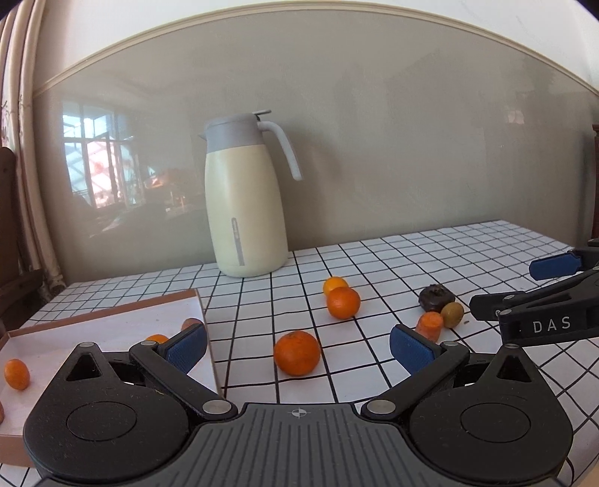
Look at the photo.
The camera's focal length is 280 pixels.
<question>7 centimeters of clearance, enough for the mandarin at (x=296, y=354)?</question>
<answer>Yes</answer>
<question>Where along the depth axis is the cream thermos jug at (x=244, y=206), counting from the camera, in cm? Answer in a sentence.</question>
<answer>The z-distance from the camera to the cream thermos jug at (x=244, y=206) is 43.4 centimeters.</answer>
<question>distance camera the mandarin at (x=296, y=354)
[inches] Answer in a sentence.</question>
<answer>The distance between the lens and the mandarin at (x=296, y=354) is 9.1 inches.</answer>
